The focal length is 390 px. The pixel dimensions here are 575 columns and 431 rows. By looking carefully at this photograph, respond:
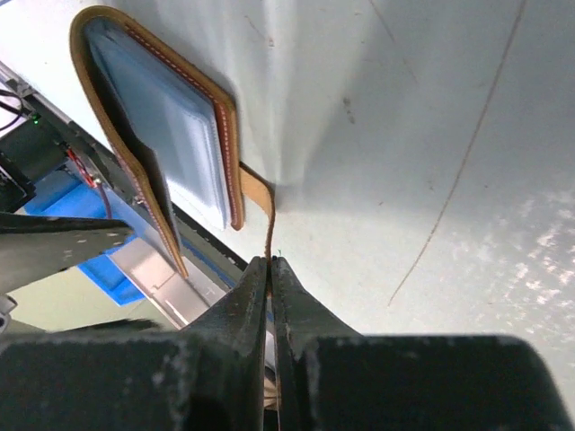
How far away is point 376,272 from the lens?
0.482 ft

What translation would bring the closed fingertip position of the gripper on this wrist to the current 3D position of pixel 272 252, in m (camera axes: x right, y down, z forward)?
(-0.002, 0.003, 0.069)

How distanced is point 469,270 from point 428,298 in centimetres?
3.0

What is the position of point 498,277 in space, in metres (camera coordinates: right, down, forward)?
(0.054, 0.016, 0.102)

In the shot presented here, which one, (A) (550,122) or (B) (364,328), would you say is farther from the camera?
(B) (364,328)

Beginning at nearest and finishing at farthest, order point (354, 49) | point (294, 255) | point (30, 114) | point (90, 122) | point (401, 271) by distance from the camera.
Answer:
point (354, 49), point (401, 271), point (294, 255), point (90, 122), point (30, 114)

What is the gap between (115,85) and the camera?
164 mm

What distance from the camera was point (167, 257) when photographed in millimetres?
587

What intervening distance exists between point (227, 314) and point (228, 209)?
0.357ft

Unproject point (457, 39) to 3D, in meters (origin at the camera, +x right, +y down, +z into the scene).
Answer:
(0.029, -0.030, 0.066)

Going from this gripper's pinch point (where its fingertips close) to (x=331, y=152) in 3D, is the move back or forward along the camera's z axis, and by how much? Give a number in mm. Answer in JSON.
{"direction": "back", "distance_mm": 36}

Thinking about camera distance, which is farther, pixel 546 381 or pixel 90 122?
pixel 90 122

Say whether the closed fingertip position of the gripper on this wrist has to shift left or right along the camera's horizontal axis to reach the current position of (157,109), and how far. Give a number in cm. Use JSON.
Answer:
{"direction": "left", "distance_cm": 4.5}

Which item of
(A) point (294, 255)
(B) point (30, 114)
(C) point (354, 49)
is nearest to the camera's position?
(C) point (354, 49)

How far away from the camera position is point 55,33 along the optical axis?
0.717ft

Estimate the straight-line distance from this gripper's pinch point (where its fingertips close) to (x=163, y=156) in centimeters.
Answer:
8.3

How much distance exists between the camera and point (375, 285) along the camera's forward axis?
156 millimetres

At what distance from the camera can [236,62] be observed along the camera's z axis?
0.376ft

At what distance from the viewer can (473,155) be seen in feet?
0.264

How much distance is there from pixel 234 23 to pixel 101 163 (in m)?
0.368

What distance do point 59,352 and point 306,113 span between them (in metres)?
0.090

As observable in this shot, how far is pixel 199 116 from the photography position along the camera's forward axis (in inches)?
5.22

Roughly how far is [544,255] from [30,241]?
163mm

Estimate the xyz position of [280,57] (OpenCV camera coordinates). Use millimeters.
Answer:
(-2, -41, 99)

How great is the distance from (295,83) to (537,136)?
0.058 metres

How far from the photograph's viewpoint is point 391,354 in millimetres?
34

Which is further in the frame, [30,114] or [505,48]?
[30,114]
